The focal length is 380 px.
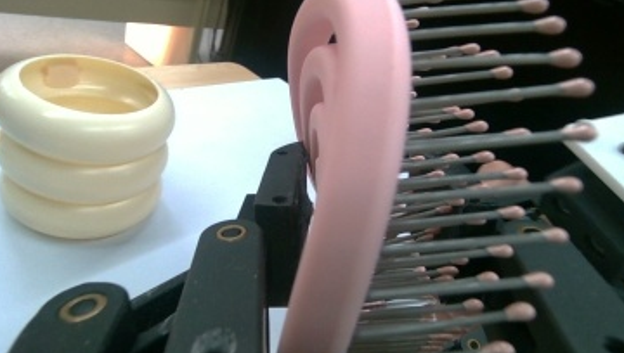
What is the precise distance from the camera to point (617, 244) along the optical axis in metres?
0.125

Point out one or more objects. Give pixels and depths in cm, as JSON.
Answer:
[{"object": "cup", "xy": [82, 144], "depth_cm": 21.8}, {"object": "hairbrush", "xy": [347, 135], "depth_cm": 5.0}]

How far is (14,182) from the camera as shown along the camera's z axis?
242 mm

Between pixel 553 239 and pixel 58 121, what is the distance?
9.40 inches

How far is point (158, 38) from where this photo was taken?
6.253ft

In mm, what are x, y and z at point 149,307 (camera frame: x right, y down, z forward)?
(-30, 24, 69)

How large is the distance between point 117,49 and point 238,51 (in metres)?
0.928

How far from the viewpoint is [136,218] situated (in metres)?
0.279

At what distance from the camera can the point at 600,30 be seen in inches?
35.90

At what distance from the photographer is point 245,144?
0.440 meters

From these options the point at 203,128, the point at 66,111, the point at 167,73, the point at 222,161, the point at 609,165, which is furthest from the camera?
the point at 167,73

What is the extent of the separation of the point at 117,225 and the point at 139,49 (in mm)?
2075

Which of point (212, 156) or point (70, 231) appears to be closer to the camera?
point (70, 231)

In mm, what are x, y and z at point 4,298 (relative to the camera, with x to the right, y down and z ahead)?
(-176, 70, 220)

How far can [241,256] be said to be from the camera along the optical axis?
6.8cm

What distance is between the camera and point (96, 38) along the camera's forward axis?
2.036 meters

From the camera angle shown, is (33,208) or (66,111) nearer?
(66,111)

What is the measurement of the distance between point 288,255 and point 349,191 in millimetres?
39
